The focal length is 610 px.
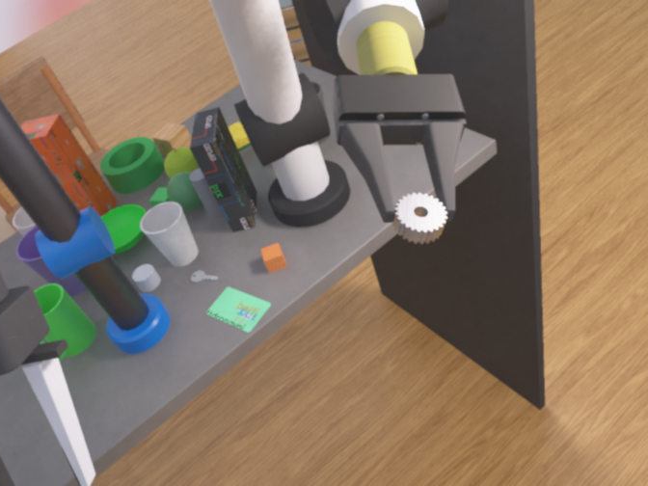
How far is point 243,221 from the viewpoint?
38.44 inches

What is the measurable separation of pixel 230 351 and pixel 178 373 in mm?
76

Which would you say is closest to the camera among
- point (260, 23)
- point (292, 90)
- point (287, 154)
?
point (260, 23)

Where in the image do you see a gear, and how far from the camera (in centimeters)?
(419, 218), 41.7 centimeters

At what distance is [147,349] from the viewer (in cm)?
85.9

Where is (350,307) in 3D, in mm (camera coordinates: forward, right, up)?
(2036, 86, -211)

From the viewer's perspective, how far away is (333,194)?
94.0cm

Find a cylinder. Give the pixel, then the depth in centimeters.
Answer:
(205,194), 99.3 centimeters

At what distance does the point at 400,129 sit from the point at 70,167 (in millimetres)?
732

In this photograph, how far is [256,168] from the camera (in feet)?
3.61

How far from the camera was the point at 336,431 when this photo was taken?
174.0cm

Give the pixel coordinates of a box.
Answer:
(69, 163)

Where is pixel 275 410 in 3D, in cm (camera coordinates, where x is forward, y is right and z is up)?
(183.6, -14.6, -50.1)

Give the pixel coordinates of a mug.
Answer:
(65, 319)

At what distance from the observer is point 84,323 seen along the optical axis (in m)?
0.89

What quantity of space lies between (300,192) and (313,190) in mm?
21

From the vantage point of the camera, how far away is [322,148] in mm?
1089

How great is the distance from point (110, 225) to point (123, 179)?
10.1 centimetres

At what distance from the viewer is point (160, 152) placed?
4.016 feet

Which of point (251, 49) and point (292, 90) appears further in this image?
point (292, 90)
